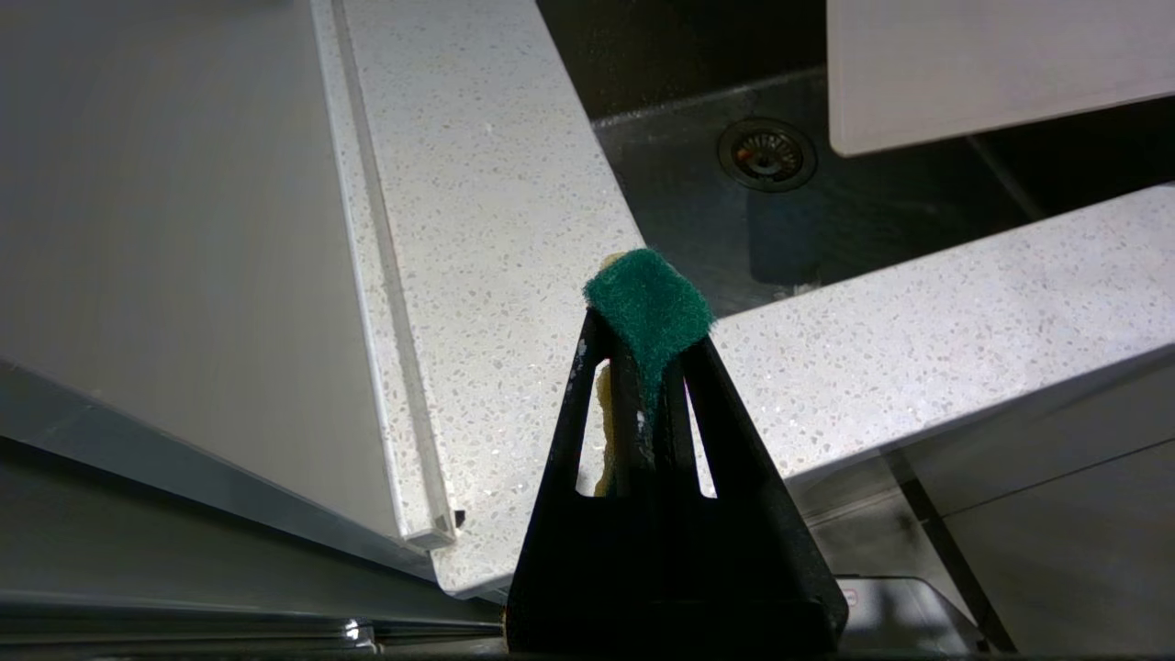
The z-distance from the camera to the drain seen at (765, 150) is 718 millimetres.
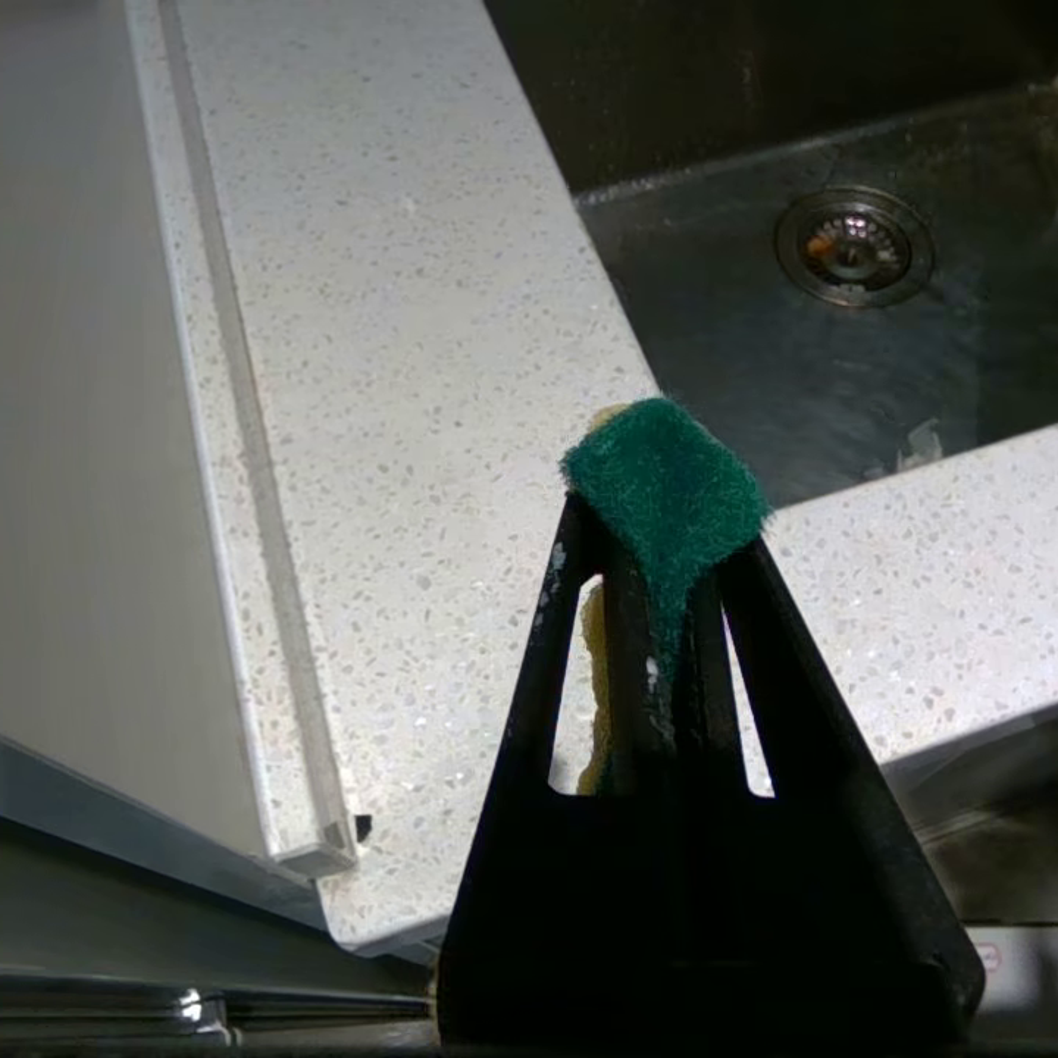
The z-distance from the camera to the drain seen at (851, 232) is 723 millimetres.
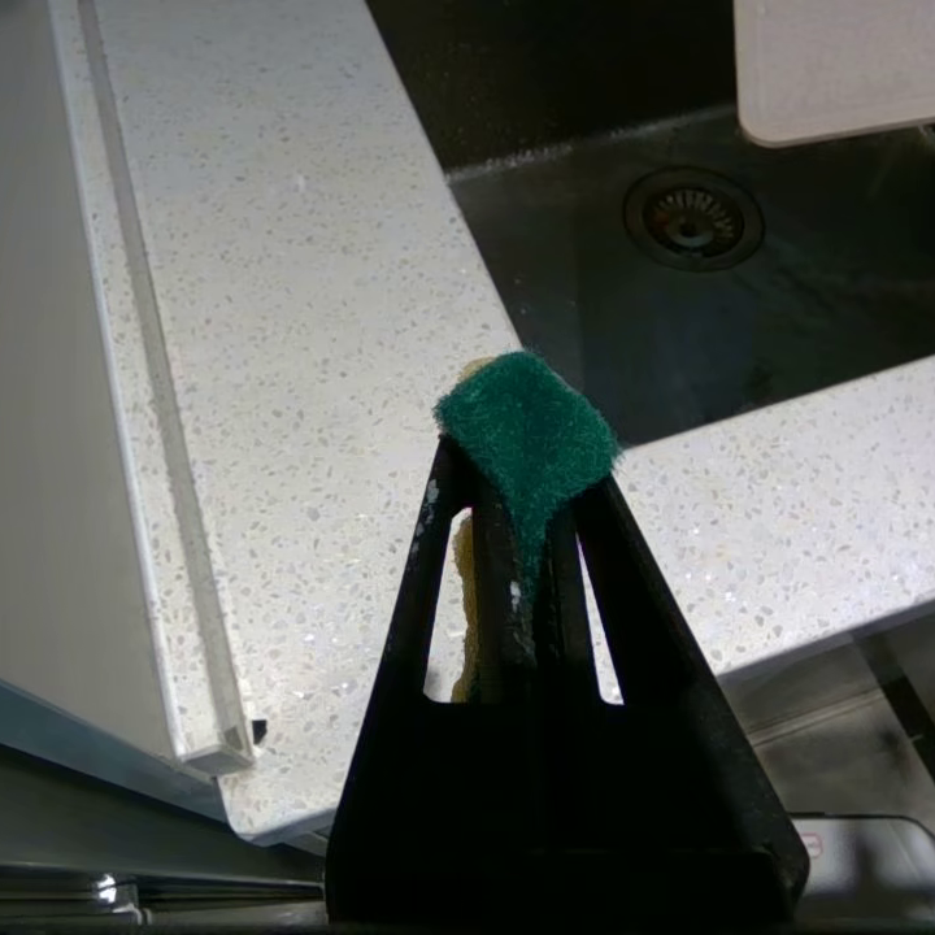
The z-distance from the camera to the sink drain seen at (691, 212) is 720 millimetres.
